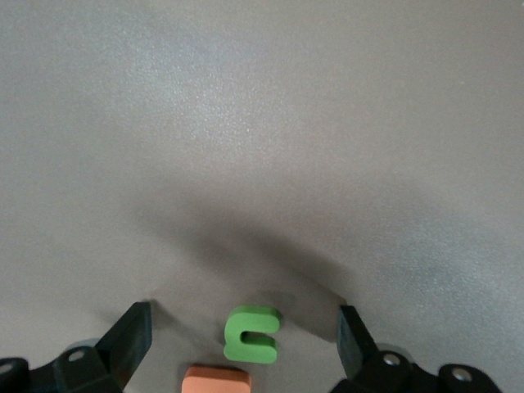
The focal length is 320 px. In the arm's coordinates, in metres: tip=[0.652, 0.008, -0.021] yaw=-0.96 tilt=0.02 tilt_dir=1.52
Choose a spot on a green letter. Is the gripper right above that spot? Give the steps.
Green letter: at (251, 334)
Where the gripper would land: (244, 320)
Offset right in the picture: about 0.005 m
Offset up in the picture: about 0.002 m
Picture right, in the arm's axes = (cos(yaw), sin(yaw)) = (cos(-0.96), sin(-0.96)) = (0.574, -0.819)
Picture up, in the arm's axes = (-sin(yaw), cos(yaw)) = (0.819, 0.574)
Move = offset right * picture right + offset up * picture up = 0.005 * (0.574, -0.819) + 0.002 * (0.819, 0.574) = (0.005, -0.003) m
Goal = tip + move = (0.652, 0.008) + (0.005, -0.003) = (0.657, 0.005) m
Distance to move = sqrt(0.005^2 + (-0.003)^2) = 0.006 m
Lined up (within 0.02 m)? 0.006 < 0.02, so yes
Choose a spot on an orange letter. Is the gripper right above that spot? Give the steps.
Orange letter: at (217, 380)
Where the gripper would land: (244, 320)
Offset right in the picture: about -0.011 m
Offset up in the picture: about -0.018 m
Picture right, in the arm's axes = (cos(yaw), sin(yaw)) = (cos(-0.96), sin(-0.96)) = (0.574, -0.819)
Picture up, in the arm's axes = (-sin(yaw), cos(yaw)) = (0.819, 0.574)
Move = offset right * picture right + offset up * picture up = -0.011 * (0.574, -0.819) + (-0.018) * (0.819, 0.574) = (-0.021, -0.001) m
Goal = tip + move = (0.652, 0.008) + (-0.021, -0.001) = (0.631, 0.007) m
Distance to move = sqrt((-0.021)^2 + (-0.001)^2) = 0.021 m
Lined up (within 0.02 m)? 0.021 >= 0.02, so no
